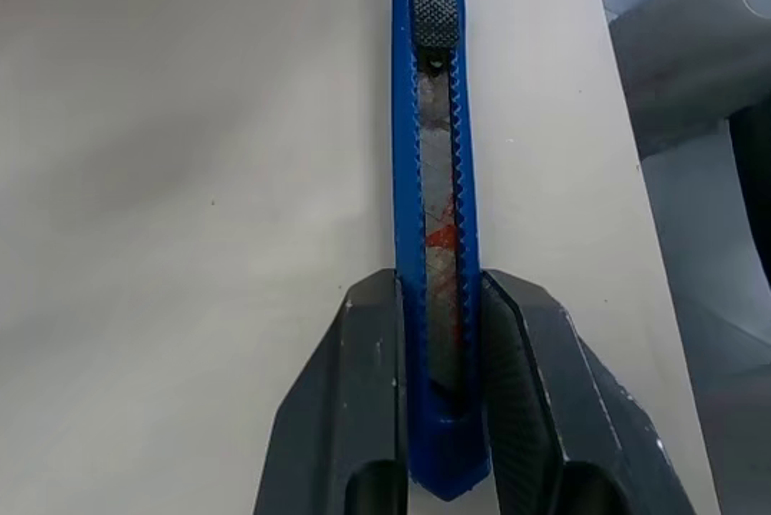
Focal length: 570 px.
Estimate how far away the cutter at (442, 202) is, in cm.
10.4
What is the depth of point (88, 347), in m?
0.098
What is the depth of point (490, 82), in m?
0.123
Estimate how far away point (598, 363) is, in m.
0.071
